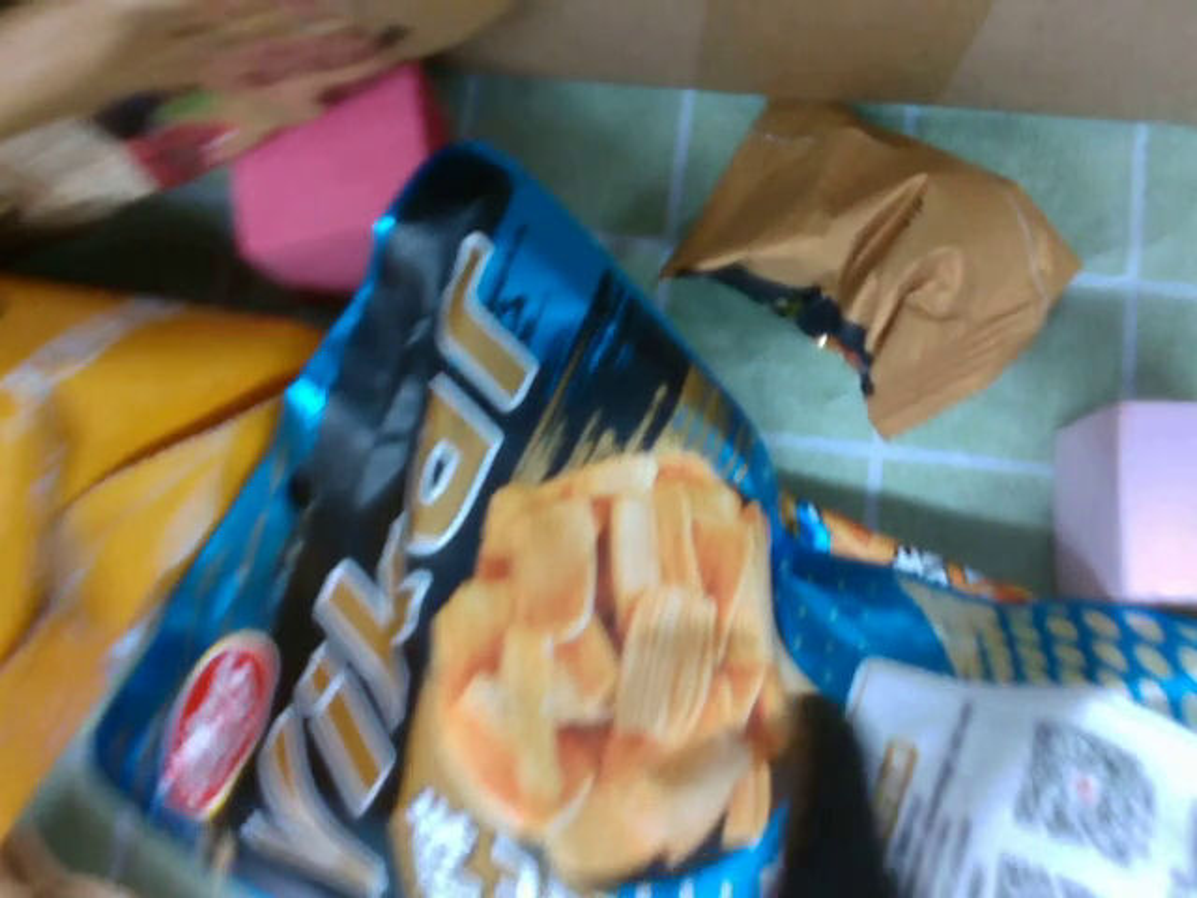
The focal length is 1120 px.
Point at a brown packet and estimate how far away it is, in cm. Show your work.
Location: (816, 191)
Endpoints: (734, 155), (1015, 357)
Size in pixels = √((1015 - 734)² + (357 - 155)²) = 346 px
Actual size ≈ 7.5 cm
Depth = focal length × actual size / size in pixels = 1120 × 7.5 / 346 = 24.3 cm
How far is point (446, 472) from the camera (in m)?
0.210
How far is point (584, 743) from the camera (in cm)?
19.4
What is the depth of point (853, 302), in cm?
23.1
